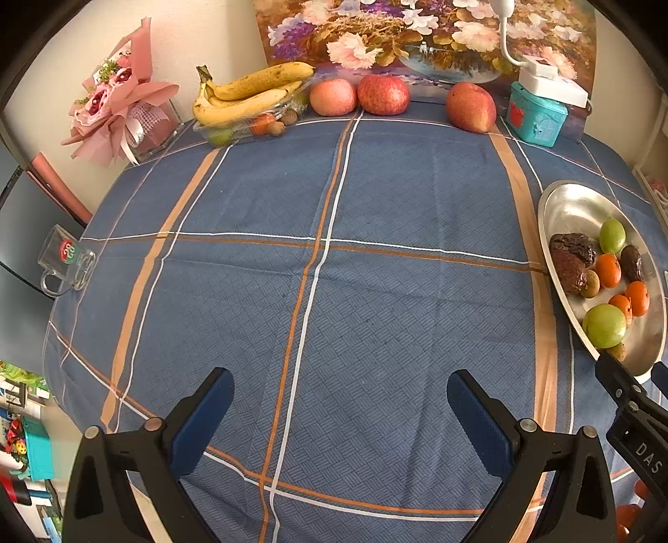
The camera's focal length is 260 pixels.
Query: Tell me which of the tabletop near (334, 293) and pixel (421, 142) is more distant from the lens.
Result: pixel (421, 142)
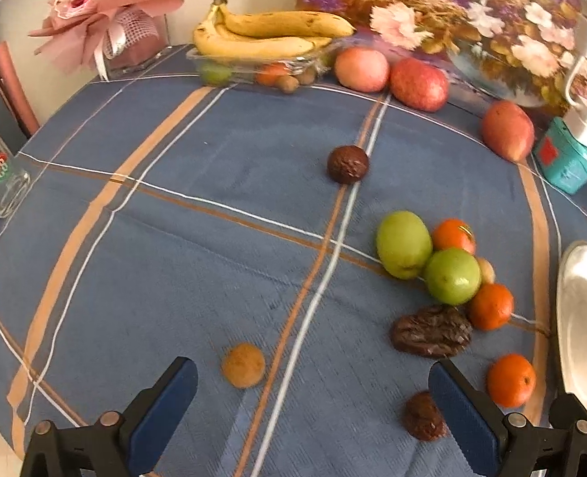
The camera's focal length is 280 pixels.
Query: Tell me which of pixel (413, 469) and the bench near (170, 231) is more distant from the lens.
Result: the bench near (170, 231)
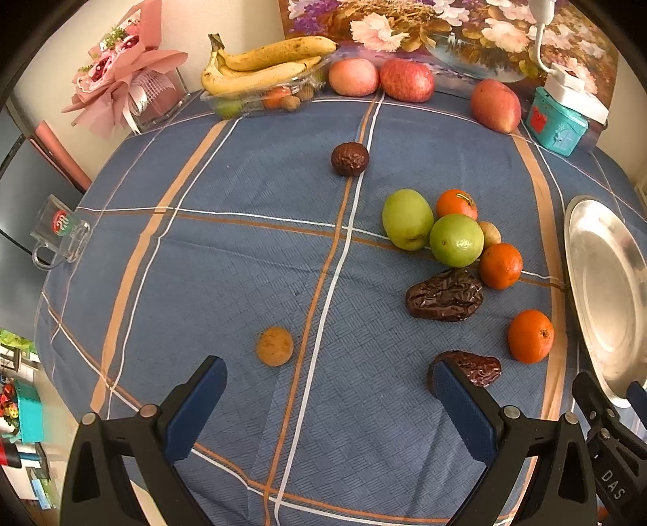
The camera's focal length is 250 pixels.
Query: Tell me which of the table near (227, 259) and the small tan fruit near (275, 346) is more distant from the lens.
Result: the table
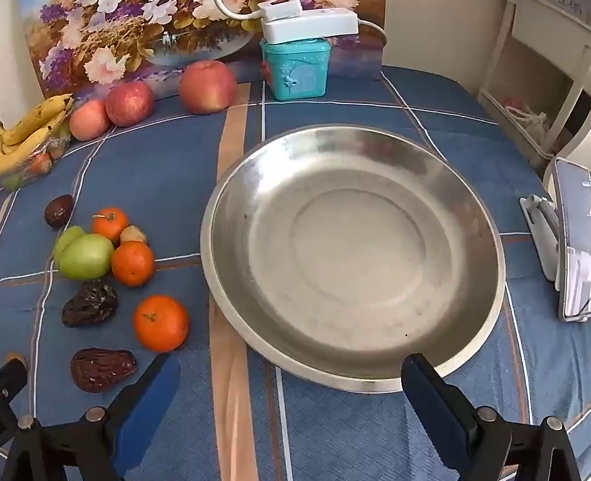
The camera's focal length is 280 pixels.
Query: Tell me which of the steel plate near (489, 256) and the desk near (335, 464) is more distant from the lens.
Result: the steel plate
